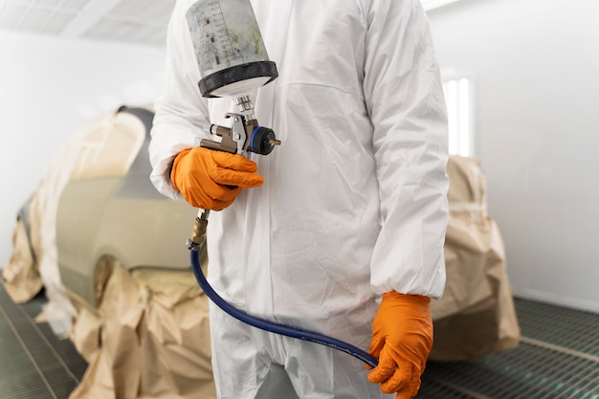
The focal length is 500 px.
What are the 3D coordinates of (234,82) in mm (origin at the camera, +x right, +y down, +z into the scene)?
(-94, -170, 735)

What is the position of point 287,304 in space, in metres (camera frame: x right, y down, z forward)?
(-0.02, 0.17, 0.83)

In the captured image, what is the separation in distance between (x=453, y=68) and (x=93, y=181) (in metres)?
2.02

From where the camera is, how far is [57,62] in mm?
1829

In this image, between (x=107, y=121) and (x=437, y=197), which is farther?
(x=107, y=121)

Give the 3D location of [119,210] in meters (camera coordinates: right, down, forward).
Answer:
(-0.60, 0.04, 1.68)

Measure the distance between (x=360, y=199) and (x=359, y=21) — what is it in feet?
0.93

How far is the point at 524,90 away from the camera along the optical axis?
8.36ft

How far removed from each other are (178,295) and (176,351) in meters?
0.16

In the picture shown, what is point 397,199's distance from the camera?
0.78 m

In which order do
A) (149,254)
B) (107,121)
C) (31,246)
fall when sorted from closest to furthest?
(149,254) → (107,121) → (31,246)

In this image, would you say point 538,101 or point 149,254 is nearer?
point 149,254

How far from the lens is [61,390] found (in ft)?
5.68

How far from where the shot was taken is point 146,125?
69.7 inches

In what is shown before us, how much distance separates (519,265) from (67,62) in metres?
2.32

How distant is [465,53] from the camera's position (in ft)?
9.13

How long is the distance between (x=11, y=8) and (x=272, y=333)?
127cm

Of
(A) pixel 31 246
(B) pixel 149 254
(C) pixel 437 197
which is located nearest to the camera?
(C) pixel 437 197

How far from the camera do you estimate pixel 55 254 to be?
2133mm

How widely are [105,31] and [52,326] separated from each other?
1.33 m

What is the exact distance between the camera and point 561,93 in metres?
2.41

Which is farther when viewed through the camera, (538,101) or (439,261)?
(538,101)

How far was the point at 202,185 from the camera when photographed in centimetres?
82
